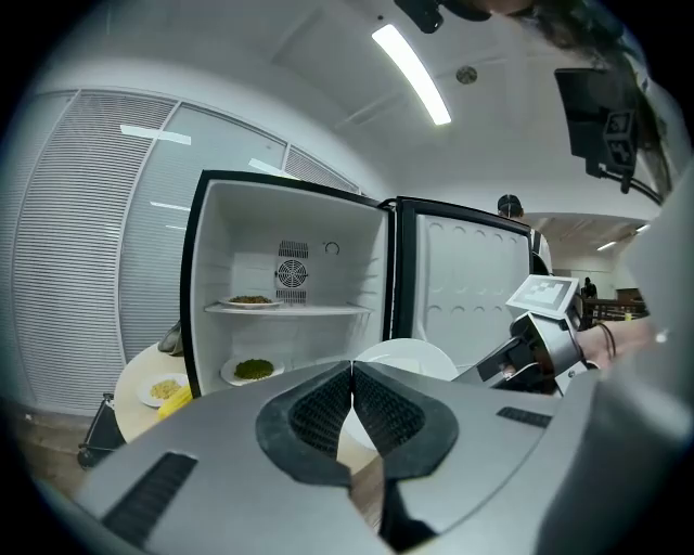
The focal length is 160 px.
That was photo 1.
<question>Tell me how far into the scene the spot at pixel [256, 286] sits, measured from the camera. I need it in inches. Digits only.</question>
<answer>17.3</answer>
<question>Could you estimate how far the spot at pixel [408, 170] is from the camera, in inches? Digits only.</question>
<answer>109.0</answer>
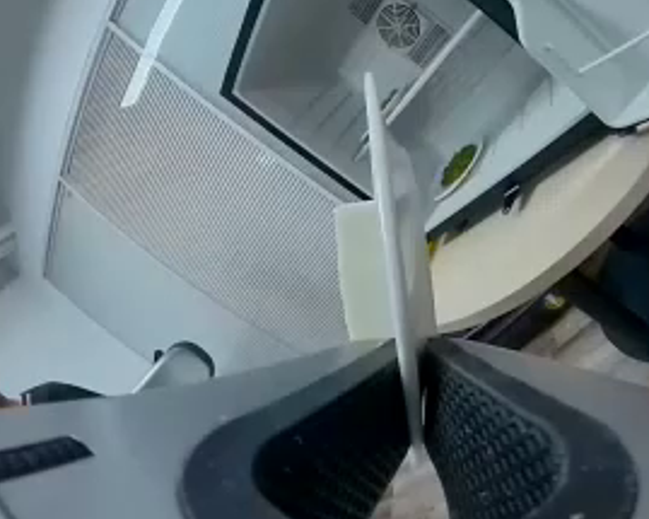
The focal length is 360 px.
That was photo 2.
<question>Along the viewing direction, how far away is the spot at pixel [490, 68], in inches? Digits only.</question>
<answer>20.5</answer>
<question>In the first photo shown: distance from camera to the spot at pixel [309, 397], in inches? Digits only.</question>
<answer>2.6</answer>
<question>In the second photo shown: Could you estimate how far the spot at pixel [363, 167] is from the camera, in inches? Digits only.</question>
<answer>24.8</answer>
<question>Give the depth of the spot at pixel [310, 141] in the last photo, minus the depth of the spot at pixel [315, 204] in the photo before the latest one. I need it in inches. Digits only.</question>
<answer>11.1</answer>
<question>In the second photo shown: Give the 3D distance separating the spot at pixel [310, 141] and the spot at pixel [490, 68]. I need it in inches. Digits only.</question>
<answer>13.6</answer>
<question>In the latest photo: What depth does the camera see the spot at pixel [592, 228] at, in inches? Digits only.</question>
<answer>12.3</answer>
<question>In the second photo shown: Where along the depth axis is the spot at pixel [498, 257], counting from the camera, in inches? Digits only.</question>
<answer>18.3</answer>
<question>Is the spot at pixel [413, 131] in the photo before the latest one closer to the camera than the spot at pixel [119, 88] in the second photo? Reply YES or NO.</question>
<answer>NO</answer>
